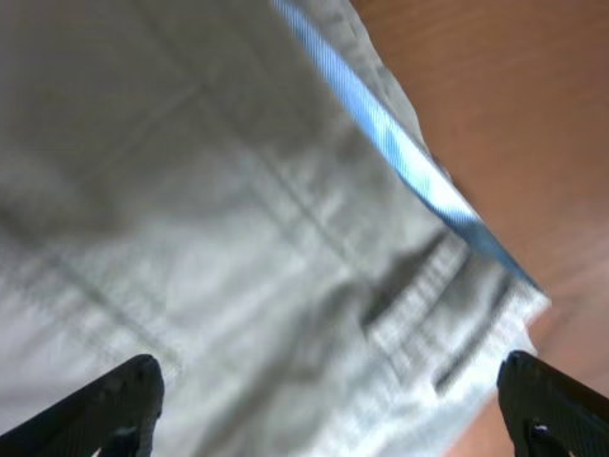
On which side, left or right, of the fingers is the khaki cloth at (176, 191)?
left
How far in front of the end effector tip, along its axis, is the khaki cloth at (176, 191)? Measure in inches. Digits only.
3.0
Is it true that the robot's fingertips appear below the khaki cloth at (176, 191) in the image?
yes
